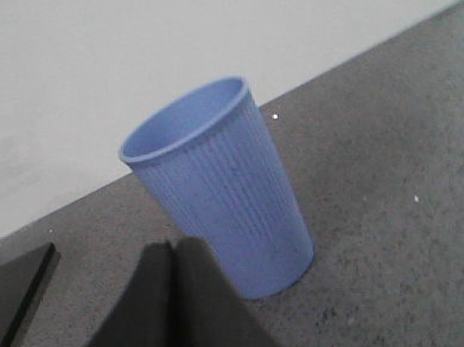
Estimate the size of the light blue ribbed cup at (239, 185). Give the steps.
Actual span ≈ 12.4 cm
Edges: (170, 104), (308, 265)
Span in the image = √((308 − 170)² + (265 − 104)²) = 212 px
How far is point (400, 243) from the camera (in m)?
0.303
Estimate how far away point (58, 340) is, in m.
0.403
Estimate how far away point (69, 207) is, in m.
0.636
